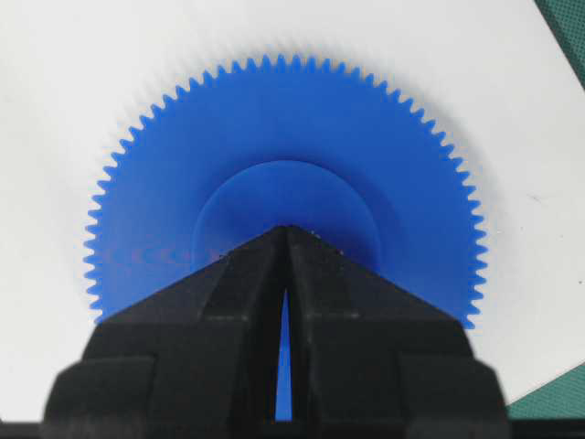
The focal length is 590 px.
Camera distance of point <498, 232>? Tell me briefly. Point <498, 232> is at a depth of 7 inches.
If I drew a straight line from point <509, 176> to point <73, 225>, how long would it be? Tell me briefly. From point <509, 176> to point <73, 225> it is 5 inches.
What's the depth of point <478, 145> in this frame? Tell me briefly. Measured from the camera, point <478, 145> is 7 inches away.
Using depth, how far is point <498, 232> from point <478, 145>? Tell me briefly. Going straight from point <498, 232> to point <478, 145> covers 1 inch.
